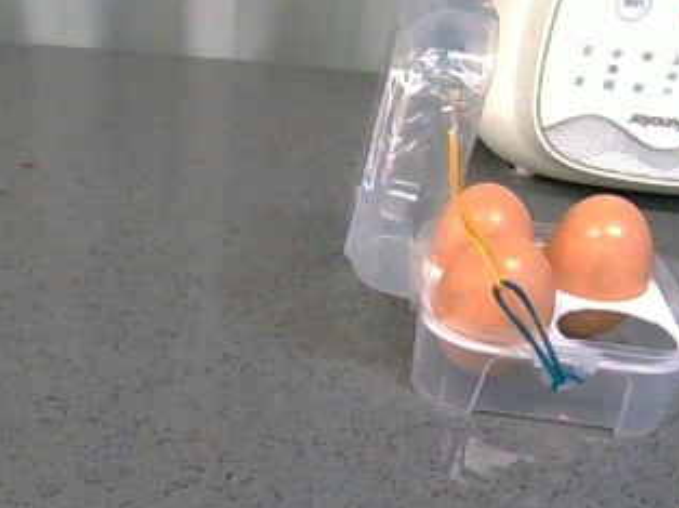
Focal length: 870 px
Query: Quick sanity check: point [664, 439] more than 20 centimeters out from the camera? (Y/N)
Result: Y
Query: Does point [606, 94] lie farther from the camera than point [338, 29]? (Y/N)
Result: N
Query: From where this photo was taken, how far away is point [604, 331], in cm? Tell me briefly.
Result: In this image, the depth of point [604, 331] is roughly 33.5 centimeters.
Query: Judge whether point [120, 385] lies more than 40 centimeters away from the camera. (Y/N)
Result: N
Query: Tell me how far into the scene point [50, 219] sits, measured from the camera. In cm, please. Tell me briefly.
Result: The estimated depth of point [50, 219] from the camera is 44.4 centimeters.
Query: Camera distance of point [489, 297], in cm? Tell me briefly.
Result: Looking through the camera, point [489, 297] is about 31.1 centimeters away.
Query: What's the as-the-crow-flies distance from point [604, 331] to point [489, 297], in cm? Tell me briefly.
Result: The vector from point [604, 331] to point [489, 297] has a length of 5.3 centimeters.
